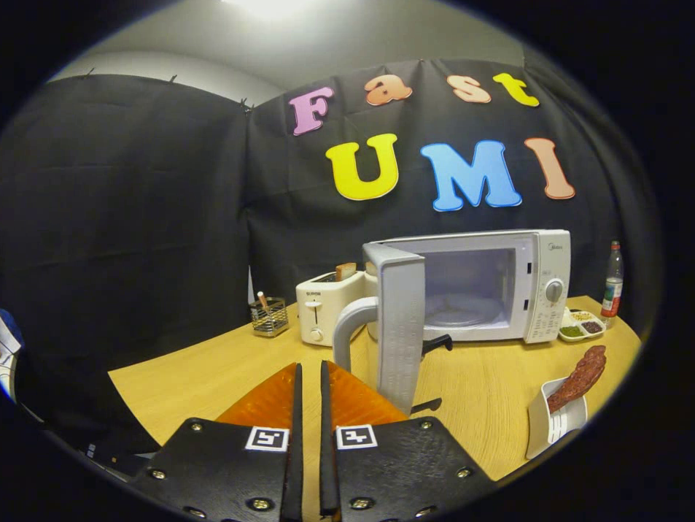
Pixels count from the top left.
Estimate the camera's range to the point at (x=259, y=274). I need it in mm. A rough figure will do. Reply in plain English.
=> About 1059mm.
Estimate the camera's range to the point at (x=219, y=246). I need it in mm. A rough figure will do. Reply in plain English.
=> About 876mm.
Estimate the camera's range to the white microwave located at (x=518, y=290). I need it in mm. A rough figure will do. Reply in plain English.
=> About 331mm.
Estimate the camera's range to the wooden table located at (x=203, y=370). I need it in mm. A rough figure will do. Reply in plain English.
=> About 353mm.
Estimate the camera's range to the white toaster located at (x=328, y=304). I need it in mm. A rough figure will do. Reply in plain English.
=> About 468mm.
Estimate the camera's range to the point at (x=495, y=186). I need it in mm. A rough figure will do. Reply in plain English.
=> About 692mm.
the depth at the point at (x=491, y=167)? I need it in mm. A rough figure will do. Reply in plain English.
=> 691mm.
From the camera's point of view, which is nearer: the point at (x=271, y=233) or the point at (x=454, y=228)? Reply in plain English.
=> The point at (x=454, y=228), I think.
